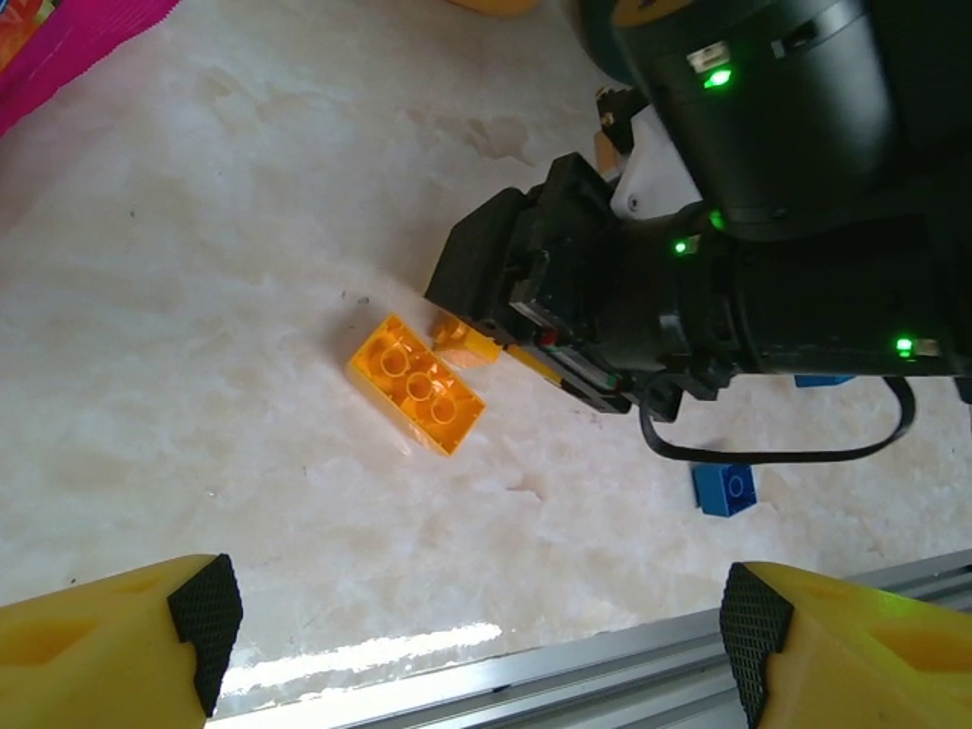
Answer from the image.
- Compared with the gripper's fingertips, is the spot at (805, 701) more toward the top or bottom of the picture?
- bottom
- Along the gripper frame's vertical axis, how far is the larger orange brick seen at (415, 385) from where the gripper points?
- down 0.052 m
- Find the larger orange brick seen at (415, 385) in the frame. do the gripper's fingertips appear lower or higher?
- lower
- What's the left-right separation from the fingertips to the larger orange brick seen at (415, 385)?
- left 0.029 m
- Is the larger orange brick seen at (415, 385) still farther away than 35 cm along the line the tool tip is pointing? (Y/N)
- N
